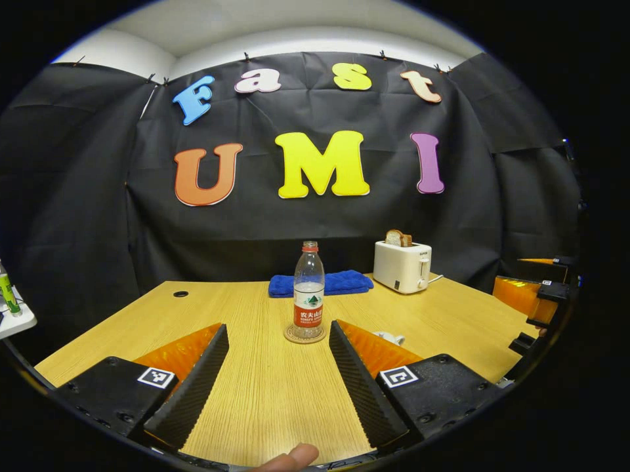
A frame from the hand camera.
i need the depth for the toaster
Report lengths in centimetres. Digits only.

57.6

From the camera, how far is the surface at (346, 221), in centimetres? Digits only.

73.5

What's the camera depth reading for the coaster, in centimetres? Digits only.

37.1

Which is closest to the camera between the surface at (351, 317) and the surface at (233, 367)?

surface at (233, 367)

